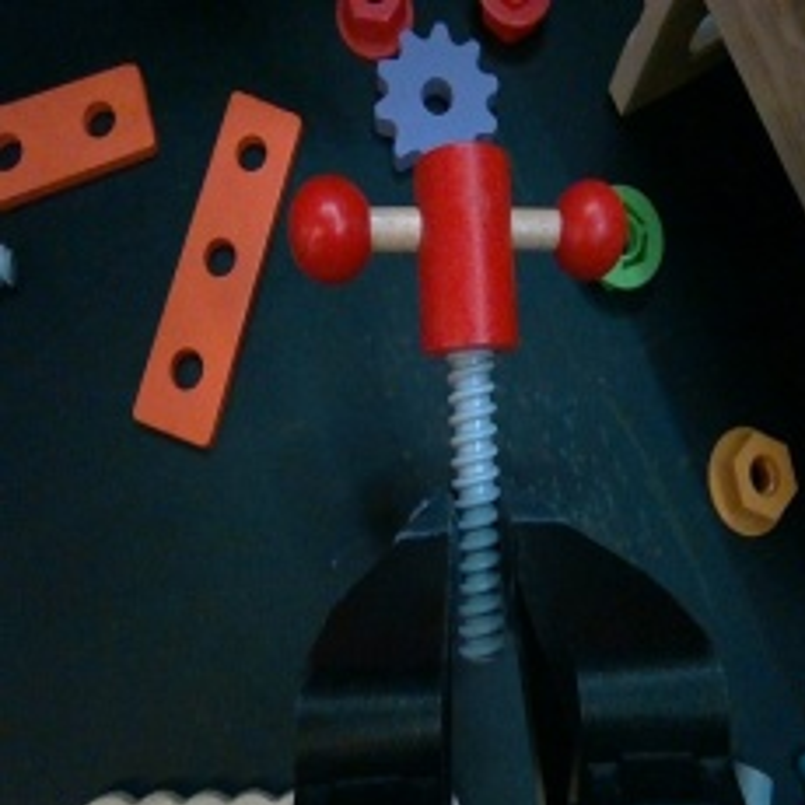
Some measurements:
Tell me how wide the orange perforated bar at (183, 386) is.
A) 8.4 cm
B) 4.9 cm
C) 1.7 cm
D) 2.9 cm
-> D)
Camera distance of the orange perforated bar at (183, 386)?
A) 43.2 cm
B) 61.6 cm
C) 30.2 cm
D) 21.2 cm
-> D)
